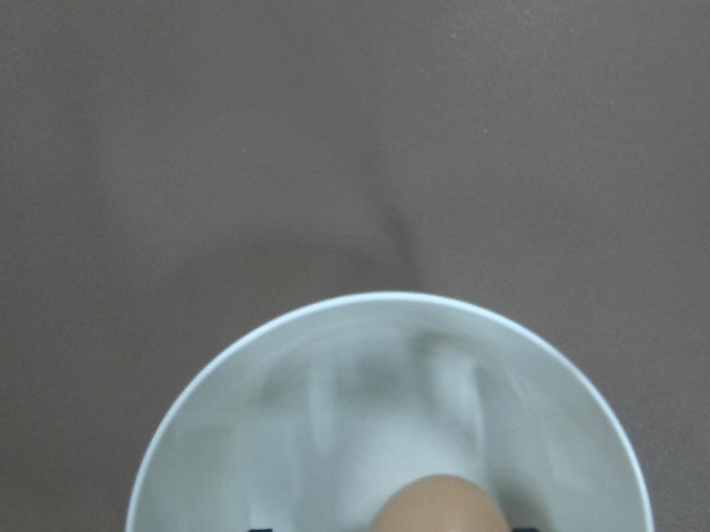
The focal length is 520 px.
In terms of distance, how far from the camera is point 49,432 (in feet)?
0.533

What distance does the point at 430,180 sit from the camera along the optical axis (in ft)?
0.544

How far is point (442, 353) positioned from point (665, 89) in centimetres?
11.3

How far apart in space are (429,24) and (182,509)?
6.46 inches

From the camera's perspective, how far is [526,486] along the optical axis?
0.153 metres

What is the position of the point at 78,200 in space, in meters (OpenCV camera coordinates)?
(-0.088, -0.022, 0.163)

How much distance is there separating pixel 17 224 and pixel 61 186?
1.8 cm

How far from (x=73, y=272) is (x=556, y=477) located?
15.9 cm

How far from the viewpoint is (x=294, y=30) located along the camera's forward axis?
16.5 cm

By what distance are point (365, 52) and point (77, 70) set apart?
92 mm

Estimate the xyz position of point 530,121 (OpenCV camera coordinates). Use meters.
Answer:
(0.057, -0.048, 0.167)

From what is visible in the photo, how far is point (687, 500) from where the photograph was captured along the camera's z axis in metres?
0.167

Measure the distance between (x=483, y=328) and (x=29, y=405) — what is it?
0.469ft

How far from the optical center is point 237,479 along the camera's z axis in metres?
0.158

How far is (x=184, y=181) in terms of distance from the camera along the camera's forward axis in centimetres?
16.4

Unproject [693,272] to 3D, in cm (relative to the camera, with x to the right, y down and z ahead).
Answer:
(11.0, 0.1, 16.8)

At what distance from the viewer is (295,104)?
16.5cm

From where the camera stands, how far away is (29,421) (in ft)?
0.532
